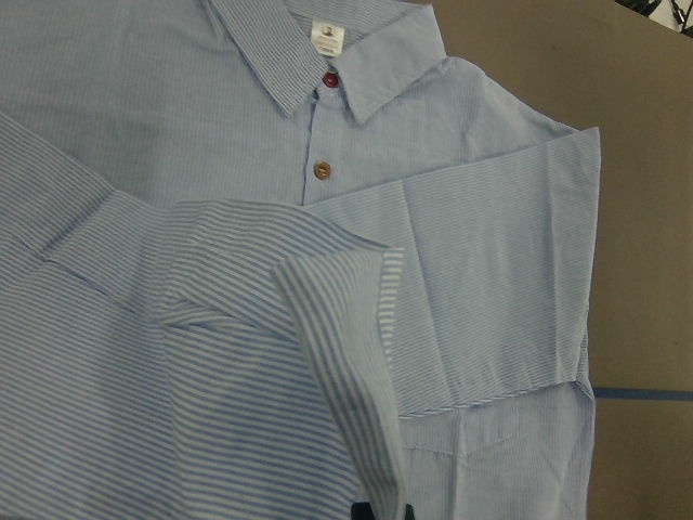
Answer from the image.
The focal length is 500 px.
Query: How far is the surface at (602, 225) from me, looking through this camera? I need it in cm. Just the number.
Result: 47.9
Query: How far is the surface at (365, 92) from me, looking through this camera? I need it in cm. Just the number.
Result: 38.3
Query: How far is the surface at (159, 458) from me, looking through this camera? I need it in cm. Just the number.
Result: 29.2
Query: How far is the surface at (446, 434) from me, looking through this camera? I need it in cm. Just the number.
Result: 38.0
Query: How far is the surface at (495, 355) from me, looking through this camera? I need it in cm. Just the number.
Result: 40.6
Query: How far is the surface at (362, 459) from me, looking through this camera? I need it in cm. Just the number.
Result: 16.4
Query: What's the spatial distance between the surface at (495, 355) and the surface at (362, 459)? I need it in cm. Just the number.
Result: 26.7
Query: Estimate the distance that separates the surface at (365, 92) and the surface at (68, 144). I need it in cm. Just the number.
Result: 20.7
